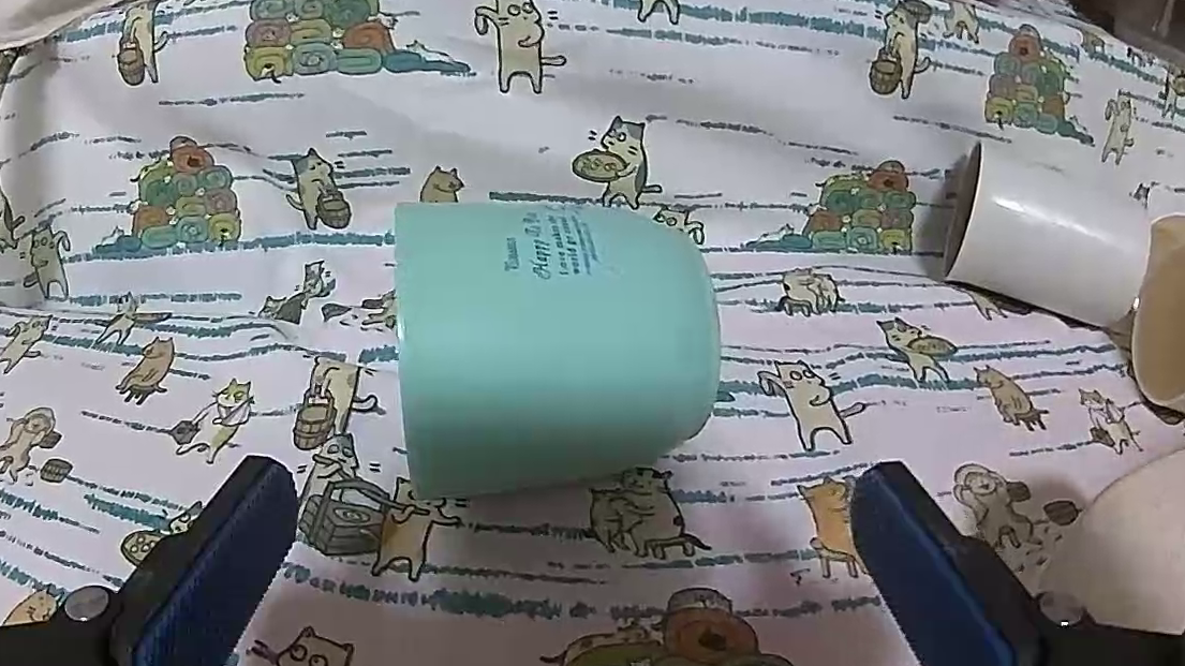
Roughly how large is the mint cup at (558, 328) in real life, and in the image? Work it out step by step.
Physical size ~ 8.2 cm
Opposite edges: (552, 203), (567, 485)
Size in the image = sqrt((567 - 552)**2 + (485 - 203)**2) = 282 px
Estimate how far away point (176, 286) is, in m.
0.33
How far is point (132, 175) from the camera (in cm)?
31.7
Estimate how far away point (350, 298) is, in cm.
30.7
